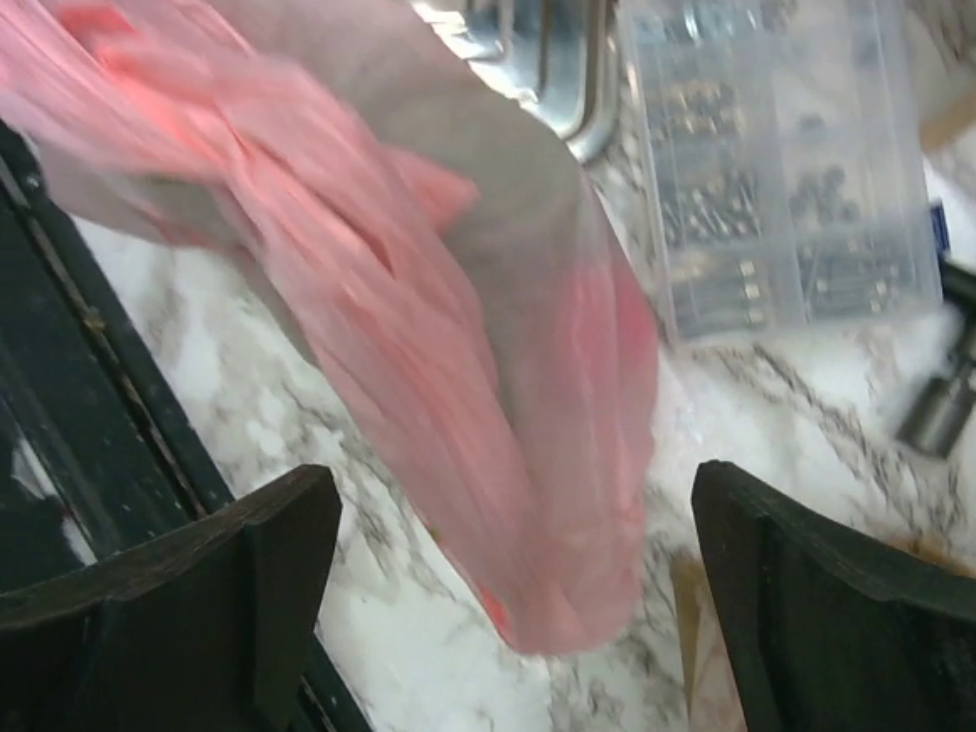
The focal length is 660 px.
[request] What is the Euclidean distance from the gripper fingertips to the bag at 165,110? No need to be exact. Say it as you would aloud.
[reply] one hundred thirty-eight millimetres
